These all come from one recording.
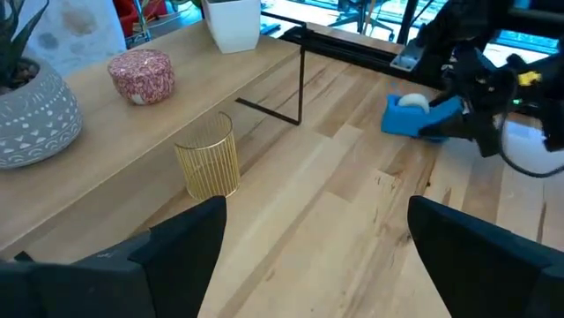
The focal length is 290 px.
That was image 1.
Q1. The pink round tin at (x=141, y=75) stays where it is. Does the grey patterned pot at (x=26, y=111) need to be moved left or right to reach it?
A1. right

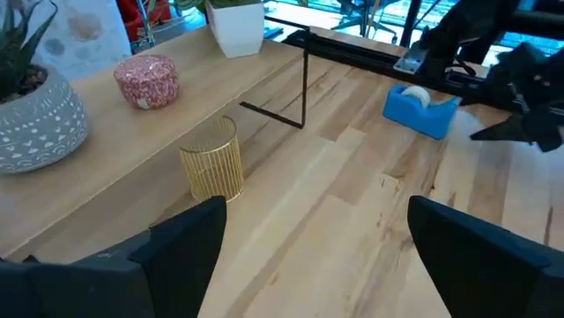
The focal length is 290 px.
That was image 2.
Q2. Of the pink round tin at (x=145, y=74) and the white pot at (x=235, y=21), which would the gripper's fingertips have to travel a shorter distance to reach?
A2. pink round tin

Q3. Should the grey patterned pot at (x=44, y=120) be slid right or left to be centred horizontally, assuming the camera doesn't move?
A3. right

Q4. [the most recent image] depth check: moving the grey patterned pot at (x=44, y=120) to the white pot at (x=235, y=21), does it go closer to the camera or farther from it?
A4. farther

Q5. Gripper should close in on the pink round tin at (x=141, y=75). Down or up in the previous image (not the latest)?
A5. up

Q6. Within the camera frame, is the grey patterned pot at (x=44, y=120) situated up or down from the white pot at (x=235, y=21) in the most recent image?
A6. down

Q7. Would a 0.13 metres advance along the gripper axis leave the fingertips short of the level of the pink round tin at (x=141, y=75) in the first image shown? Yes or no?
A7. yes

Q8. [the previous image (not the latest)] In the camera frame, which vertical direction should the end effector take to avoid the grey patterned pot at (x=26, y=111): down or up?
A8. down

